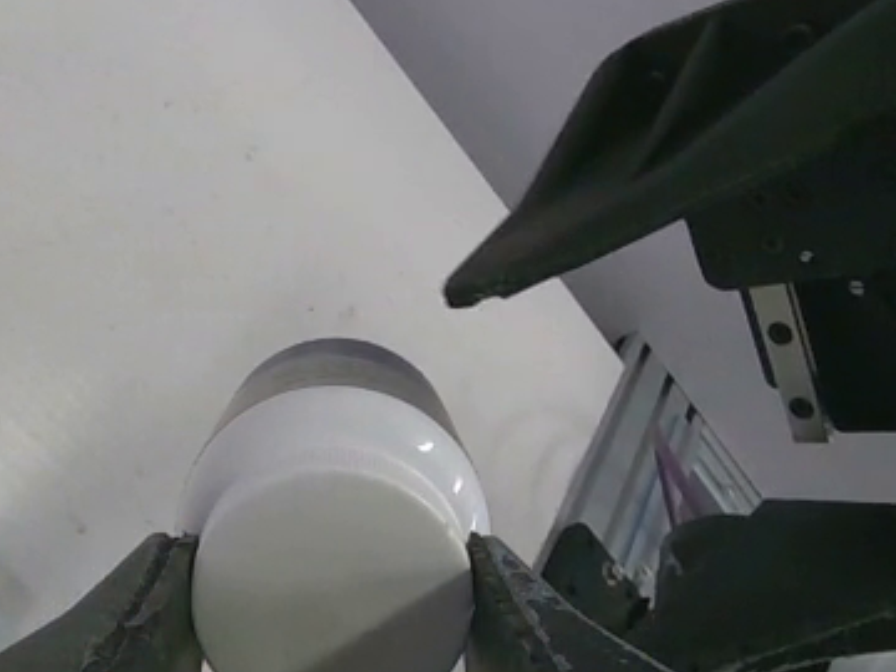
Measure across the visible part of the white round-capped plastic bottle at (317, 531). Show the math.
Real size ≈ 4.2 cm
Edges: (182, 505), (465, 560)
Size in pixels = √((465 − 182)² + (560 − 505)²) = 288 px
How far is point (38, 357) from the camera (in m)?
0.370
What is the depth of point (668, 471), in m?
0.660
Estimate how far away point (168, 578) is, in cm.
12.2
